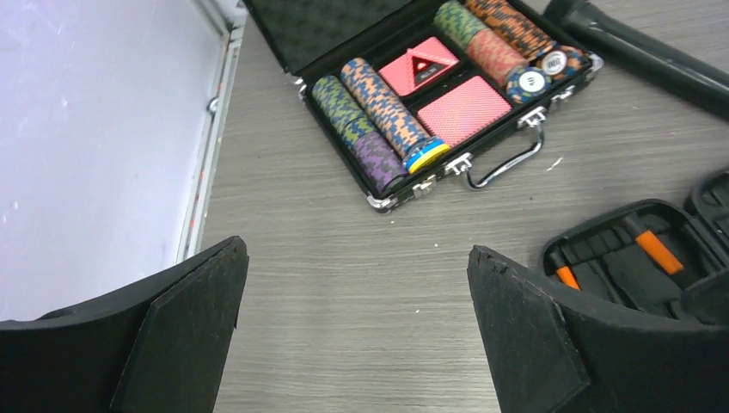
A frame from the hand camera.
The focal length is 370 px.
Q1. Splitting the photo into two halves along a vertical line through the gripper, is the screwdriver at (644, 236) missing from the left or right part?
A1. left

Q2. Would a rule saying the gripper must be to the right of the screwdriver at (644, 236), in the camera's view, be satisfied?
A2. no

